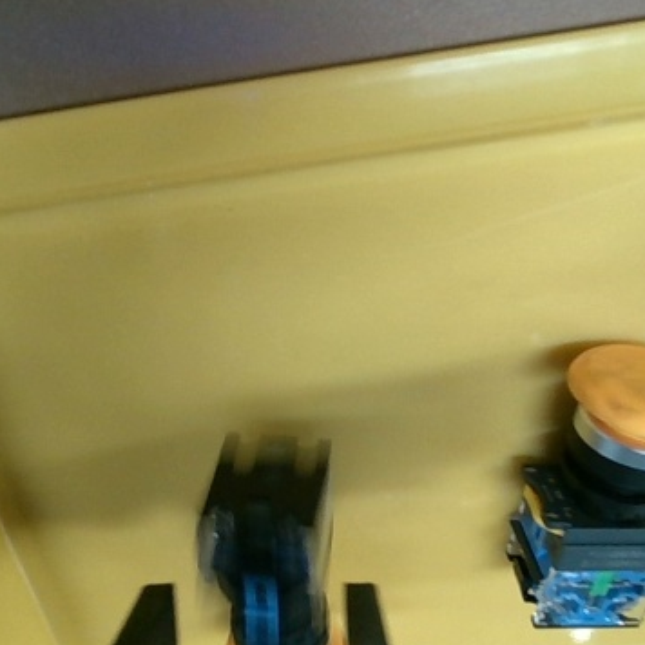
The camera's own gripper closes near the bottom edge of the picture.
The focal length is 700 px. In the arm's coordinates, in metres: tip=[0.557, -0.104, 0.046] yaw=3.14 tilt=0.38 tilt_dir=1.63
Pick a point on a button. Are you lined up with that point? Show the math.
Button: at (265, 584)
Going straight down, the gripper lands at: (258, 620)
Offset right in the picture ≈ 0.001 m
Offset up in the picture ≈ 0.009 m
Picture right, in the arm's axes = (cos(yaw), sin(yaw)) = (cos(3.14), sin(3.14)) = (-1.000, 0.002)
Picture up, in the arm's axes = (-sin(yaw), cos(yaw)) = (-0.002, -1.000)
Move = offset right × picture right + offset up × picture up = 0.001 × (-1.000, 0.002) + 0.009 × (-0.002, -1.000) = (-0.001, -0.009) m
Target = tip + move = (0.557, -0.104) + (-0.001, -0.009) = (0.556, -0.113) m
Distance to move = √((-0.001)² + (-0.009)²) = 0.009 m
Lined up (within 0.02 m)? 0.009 < 0.02, so yes
